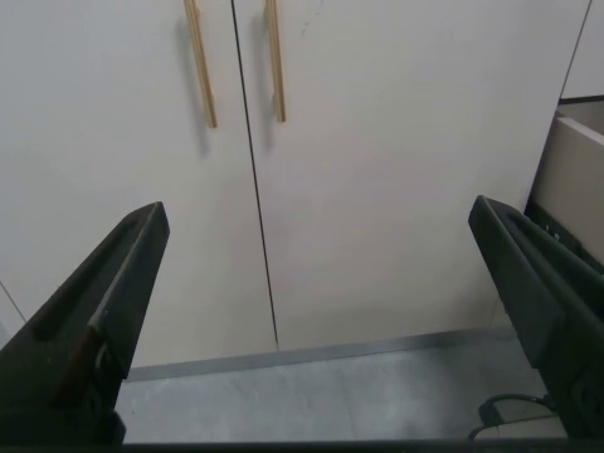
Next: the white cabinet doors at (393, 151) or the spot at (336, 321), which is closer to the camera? white cabinet doors at (393, 151)
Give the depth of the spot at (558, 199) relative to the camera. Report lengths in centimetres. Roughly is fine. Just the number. 61
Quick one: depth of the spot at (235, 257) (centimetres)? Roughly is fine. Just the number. 65
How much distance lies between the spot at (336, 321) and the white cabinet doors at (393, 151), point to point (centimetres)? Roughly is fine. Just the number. 34
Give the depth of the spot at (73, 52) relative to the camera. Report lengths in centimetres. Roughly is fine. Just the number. 46
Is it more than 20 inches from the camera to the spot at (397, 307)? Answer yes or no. yes
